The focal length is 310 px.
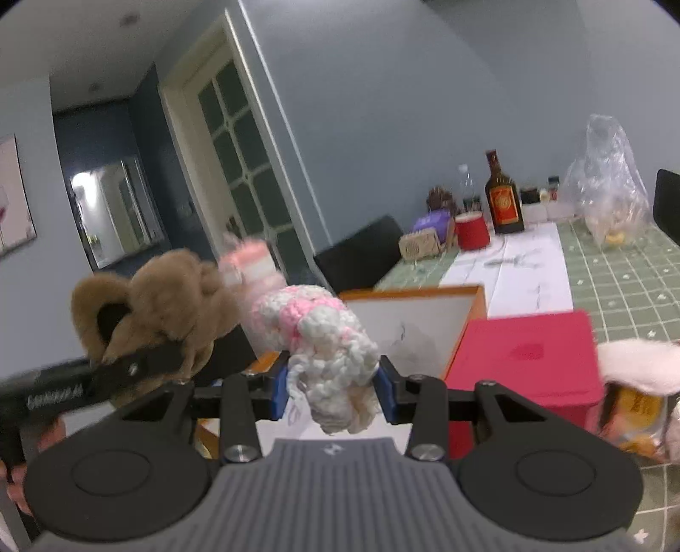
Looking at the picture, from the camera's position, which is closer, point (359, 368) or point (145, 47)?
point (359, 368)

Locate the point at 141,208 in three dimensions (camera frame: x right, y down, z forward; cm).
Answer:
(-151.3, -60.9, 210.8)

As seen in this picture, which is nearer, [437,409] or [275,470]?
[275,470]

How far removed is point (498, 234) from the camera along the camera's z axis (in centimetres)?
86.5

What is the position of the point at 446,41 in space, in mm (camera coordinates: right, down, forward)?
(383, -841, 801)

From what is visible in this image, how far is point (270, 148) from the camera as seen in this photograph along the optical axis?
137.5 cm

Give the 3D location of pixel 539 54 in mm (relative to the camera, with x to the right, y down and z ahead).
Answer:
(663, -751, 656)

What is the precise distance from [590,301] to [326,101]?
1.176m

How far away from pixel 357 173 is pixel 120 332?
119.6 cm

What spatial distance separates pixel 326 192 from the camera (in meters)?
1.350

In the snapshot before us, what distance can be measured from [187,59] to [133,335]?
2.022 metres

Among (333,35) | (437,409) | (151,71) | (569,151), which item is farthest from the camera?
(151,71)

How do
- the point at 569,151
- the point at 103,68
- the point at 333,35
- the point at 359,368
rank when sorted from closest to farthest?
1. the point at 359,368
2. the point at 569,151
3. the point at 333,35
4. the point at 103,68

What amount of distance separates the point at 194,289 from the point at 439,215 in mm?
863

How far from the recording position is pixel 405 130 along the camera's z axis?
1.041 m

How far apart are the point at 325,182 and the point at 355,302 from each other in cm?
98.3

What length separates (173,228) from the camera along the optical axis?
2.152 m

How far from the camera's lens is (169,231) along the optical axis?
2193 millimetres

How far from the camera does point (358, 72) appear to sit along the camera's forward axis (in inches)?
40.17

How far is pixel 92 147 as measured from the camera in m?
1.704

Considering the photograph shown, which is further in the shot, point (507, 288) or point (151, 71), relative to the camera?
point (151, 71)

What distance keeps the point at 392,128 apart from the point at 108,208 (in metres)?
2.093

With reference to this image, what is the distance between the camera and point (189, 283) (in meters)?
0.166
